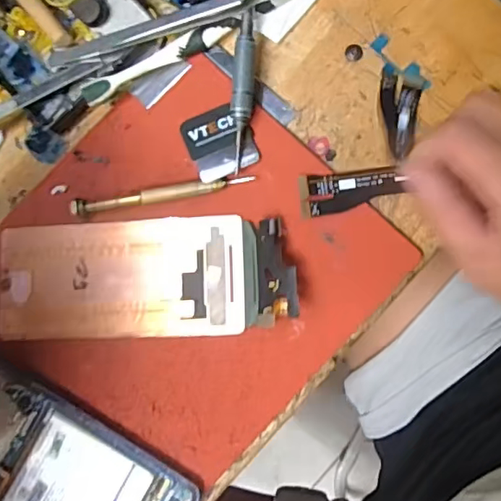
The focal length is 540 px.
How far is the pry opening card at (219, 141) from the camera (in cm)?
32.9
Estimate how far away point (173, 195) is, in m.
0.324
